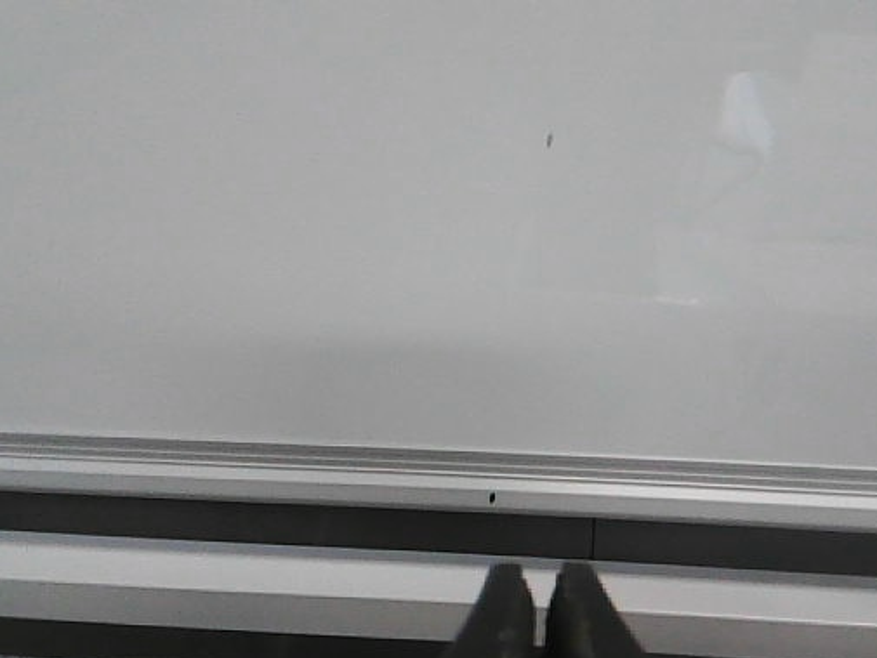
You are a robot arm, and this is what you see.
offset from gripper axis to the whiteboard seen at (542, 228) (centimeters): 0.2 to the right, 3.9 up
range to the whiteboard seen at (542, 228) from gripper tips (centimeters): 9.3
